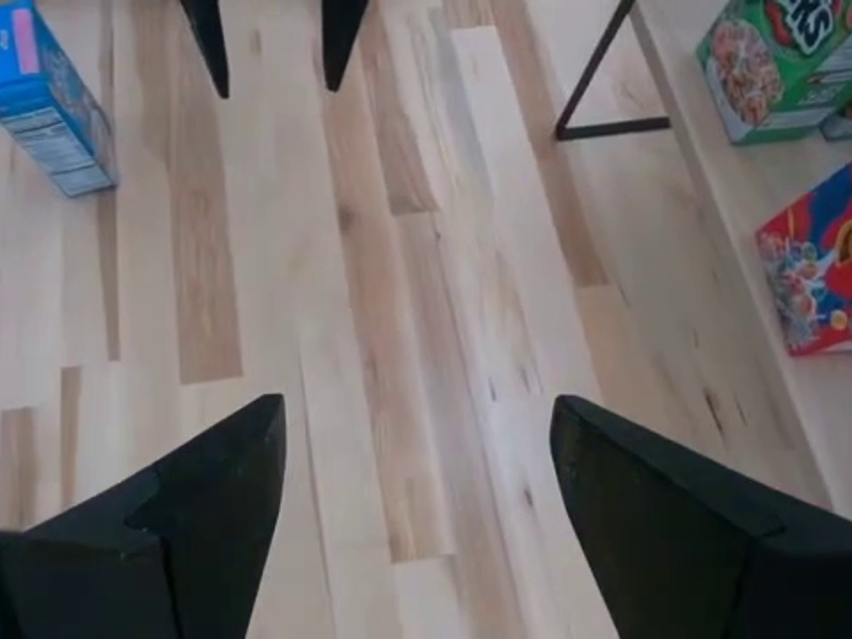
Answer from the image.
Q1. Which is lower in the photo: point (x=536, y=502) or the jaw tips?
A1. point (x=536, y=502)

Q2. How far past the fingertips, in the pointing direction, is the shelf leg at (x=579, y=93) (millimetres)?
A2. roughly 390 millimetres

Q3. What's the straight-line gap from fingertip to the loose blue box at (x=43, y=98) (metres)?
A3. roughly 0.386 metres

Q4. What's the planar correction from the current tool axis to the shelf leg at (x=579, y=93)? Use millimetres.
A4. right 152 millimetres, then up 68 millimetres

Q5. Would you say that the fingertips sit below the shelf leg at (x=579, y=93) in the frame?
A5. yes

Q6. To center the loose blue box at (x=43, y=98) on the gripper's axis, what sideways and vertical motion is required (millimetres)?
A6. left 227 millimetres, then up 63 millimetres

